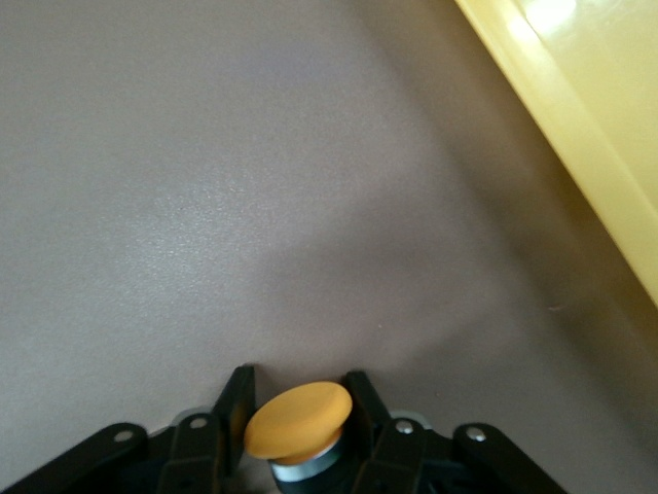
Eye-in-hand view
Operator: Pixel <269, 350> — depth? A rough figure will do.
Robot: 156 mm
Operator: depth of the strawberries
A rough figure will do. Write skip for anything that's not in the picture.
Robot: skip
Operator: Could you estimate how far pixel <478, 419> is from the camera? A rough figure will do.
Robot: 151 mm
